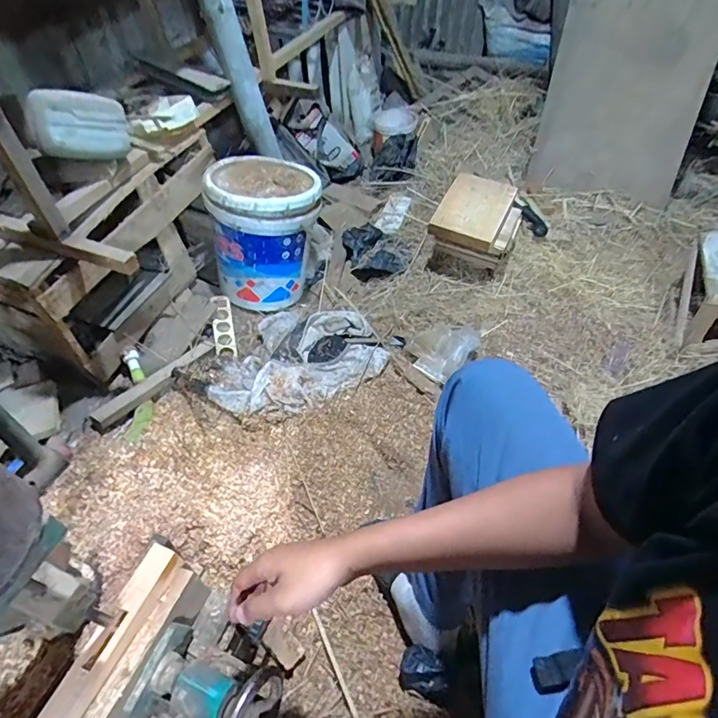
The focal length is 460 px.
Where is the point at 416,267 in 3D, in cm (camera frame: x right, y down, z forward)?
(18.9, -29.7, 149.4)

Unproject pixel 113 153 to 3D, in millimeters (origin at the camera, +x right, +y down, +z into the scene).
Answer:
(-514, -430, 955)

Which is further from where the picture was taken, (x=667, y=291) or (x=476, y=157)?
(x=476, y=157)

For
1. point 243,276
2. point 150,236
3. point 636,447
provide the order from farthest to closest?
point 243,276
point 150,236
point 636,447

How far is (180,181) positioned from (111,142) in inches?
8.00

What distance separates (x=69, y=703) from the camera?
51.4 centimetres

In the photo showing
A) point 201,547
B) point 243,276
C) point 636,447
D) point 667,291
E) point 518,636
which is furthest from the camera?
point 667,291

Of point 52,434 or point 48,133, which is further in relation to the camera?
point 52,434

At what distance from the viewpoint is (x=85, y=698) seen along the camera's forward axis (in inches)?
20.47

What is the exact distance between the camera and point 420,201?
64.93 inches

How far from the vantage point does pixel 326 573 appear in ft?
1.511

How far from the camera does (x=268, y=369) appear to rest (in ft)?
3.584

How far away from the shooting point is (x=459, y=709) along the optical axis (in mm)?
701

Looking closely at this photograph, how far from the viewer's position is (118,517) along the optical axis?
0.797 meters

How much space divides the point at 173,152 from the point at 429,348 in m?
0.786

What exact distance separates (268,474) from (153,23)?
138.9 centimetres

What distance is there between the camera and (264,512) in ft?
2.945

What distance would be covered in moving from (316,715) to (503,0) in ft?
7.781

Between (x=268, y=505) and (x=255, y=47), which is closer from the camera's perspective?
(x=268, y=505)

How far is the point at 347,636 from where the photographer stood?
0.793 meters

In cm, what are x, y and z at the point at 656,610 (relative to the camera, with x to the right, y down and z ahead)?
(16.3, 13.8, 25.1)

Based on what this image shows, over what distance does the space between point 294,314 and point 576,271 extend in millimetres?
914

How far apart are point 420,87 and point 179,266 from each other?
4.763ft
